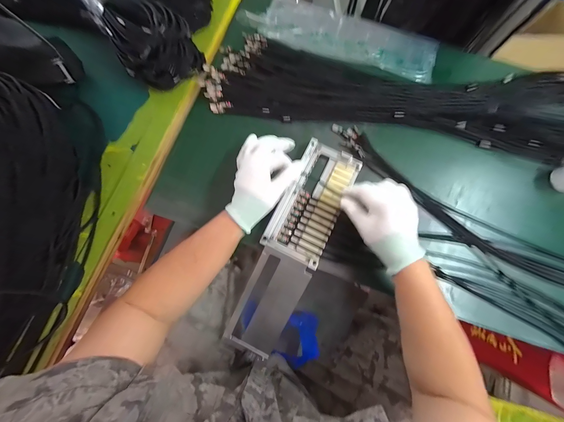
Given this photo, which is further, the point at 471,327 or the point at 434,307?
the point at 471,327

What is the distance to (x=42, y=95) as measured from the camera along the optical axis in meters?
0.336

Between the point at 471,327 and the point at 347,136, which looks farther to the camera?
the point at 471,327

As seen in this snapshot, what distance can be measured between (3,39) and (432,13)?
0.758 metres

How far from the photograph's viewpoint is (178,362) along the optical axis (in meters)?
0.408

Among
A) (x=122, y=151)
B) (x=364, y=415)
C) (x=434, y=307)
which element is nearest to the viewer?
(x=364, y=415)

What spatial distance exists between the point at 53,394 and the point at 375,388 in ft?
1.334

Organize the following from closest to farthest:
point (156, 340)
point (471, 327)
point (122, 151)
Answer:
point (156, 340)
point (122, 151)
point (471, 327)

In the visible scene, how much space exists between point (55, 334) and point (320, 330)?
83.0cm

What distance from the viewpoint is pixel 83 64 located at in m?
0.422

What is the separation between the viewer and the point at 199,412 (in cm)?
24.0

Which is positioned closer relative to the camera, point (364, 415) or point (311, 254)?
point (364, 415)

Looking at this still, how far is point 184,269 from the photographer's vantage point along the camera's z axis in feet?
1.118

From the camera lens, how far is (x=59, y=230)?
1.173ft

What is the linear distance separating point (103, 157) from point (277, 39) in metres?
0.390

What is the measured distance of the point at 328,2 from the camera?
135.7cm

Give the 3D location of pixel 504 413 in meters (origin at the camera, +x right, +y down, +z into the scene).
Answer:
(0.482, 0.438, 0.513)

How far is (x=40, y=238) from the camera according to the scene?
345 millimetres

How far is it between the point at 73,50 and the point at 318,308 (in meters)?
1.017

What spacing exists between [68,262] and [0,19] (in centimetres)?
42.5

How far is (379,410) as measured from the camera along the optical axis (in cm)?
26.2

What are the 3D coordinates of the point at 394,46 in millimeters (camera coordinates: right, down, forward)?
(216, -318, 456)

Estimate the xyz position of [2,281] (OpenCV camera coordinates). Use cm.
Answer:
(-38.3, 9.7, 32.5)
